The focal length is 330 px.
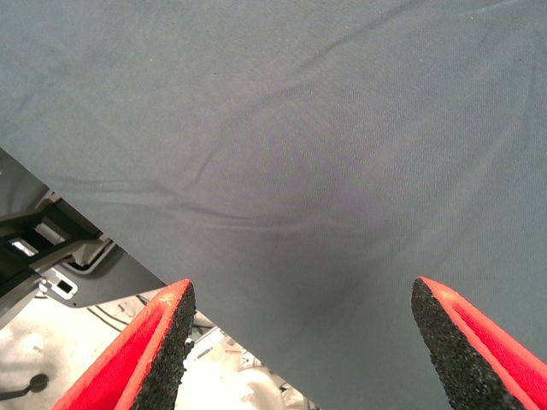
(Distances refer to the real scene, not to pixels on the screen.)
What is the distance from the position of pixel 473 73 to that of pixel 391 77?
2.11 inches

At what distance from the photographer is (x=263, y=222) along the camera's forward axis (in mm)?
246

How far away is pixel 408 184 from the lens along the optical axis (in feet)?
0.772

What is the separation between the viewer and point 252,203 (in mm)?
242

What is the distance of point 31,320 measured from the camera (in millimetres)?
1369

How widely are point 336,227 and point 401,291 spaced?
77mm

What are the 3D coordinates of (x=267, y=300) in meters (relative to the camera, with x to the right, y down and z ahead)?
(-0.005, 0.071, 0.265)

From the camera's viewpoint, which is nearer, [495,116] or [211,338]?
[495,116]

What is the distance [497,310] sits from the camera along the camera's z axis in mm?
263

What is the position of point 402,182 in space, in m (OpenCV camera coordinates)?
(0.092, -0.021, 0.235)

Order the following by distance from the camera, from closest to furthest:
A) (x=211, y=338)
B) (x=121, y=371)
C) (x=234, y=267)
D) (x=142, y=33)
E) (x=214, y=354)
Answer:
(x=121, y=371) → (x=142, y=33) → (x=234, y=267) → (x=211, y=338) → (x=214, y=354)

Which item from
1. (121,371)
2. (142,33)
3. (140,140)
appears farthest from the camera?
(140,140)

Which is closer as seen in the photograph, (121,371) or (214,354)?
(121,371)

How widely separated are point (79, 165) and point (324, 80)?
0.181 metres

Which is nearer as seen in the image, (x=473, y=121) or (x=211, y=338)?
(x=473, y=121)

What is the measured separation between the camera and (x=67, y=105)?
0.723 ft

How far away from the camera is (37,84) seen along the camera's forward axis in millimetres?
217

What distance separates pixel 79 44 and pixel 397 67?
206 millimetres

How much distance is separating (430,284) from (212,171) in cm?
17.5

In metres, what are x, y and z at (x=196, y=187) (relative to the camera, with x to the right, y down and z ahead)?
(-0.057, -0.017, 0.238)

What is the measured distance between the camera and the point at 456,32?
8.11 inches

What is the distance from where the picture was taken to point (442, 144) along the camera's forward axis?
0.227 meters
